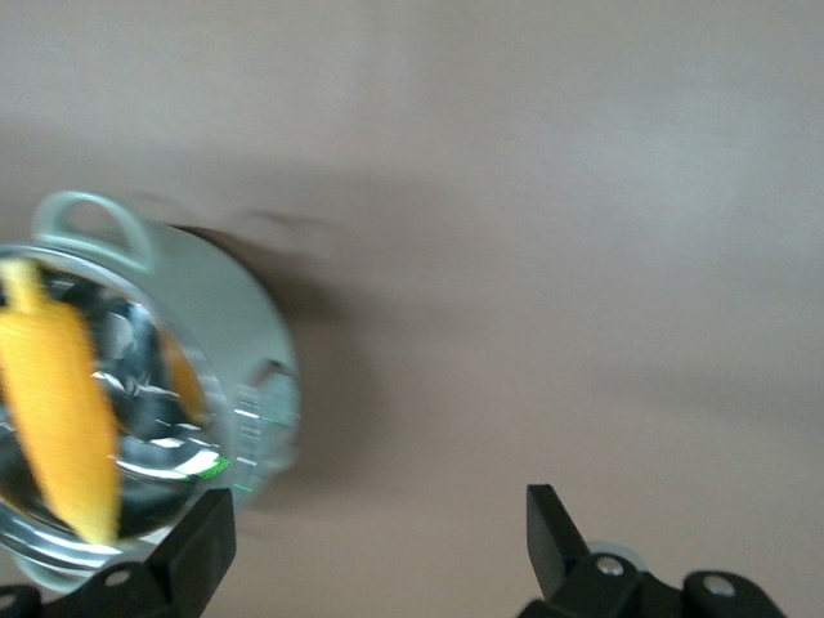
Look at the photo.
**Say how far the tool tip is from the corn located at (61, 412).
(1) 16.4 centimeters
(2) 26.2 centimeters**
(2) 26.2 centimeters

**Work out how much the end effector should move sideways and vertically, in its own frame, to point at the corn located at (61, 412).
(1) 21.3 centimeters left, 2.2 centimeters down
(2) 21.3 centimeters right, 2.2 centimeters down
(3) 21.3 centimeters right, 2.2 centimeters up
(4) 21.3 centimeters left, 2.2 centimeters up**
(1) 21.3 centimeters left, 2.2 centimeters down

